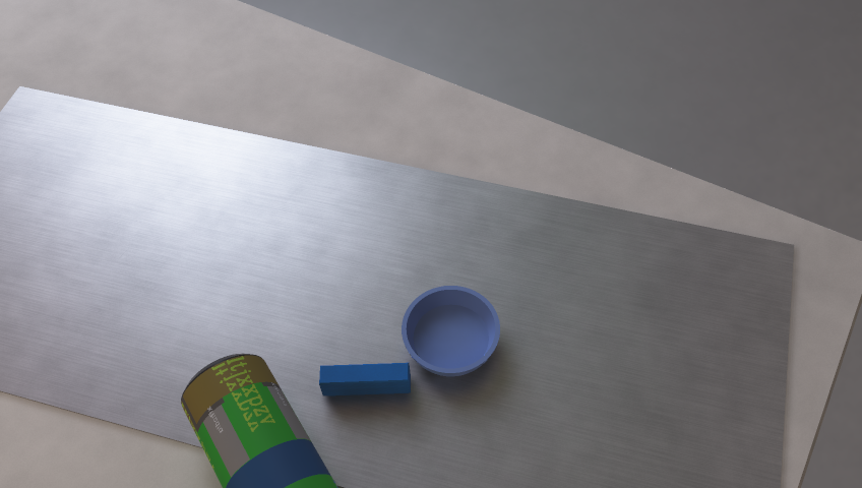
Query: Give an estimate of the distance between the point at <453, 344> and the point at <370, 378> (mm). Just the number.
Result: 60
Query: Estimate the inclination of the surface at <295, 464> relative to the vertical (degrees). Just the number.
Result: 61
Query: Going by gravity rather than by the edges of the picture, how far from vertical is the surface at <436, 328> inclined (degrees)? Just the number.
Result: 90
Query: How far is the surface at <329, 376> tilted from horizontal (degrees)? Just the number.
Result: 0
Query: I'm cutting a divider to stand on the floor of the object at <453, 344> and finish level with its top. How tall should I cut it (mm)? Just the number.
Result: 13
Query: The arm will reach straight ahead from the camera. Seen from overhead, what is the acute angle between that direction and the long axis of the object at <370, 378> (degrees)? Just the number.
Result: 89
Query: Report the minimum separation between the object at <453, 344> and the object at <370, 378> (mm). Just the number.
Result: 4
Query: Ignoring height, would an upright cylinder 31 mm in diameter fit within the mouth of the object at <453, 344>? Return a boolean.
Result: true
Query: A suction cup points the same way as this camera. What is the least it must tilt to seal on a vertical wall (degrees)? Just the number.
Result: 56
